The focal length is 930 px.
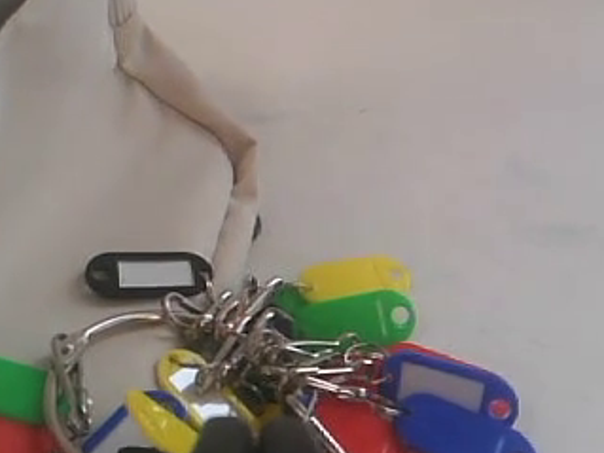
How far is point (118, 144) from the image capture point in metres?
0.397

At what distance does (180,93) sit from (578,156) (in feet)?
0.637

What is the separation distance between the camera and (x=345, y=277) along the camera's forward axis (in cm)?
37.2

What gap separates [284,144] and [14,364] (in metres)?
0.214

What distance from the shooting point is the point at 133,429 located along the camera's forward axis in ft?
0.931

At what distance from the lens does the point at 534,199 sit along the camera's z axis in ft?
1.427

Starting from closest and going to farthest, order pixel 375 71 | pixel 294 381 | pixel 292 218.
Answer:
1. pixel 294 381
2. pixel 292 218
3. pixel 375 71

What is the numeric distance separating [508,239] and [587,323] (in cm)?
5.7

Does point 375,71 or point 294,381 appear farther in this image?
point 375,71

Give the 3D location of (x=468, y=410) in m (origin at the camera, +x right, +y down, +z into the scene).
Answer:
(0.057, 0.063, 0.323)

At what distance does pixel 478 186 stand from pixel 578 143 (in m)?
0.064

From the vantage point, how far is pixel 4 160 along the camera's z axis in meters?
0.326

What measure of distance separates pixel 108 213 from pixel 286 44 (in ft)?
0.765

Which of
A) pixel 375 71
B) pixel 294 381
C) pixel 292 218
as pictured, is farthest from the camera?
pixel 375 71

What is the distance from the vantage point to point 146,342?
12.84 inches

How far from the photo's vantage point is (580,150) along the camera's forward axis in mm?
466

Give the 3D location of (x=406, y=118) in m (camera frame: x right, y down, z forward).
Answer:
(0.054, -0.057, 0.495)

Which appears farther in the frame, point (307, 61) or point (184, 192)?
point (307, 61)

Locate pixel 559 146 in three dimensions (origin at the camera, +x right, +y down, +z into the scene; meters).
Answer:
(0.126, -0.039, 0.469)

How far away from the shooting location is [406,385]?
1.089 ft

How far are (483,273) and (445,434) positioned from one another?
96 millimetres

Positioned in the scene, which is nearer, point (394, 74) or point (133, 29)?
point (133, 29)

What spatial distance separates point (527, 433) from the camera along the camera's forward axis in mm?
325
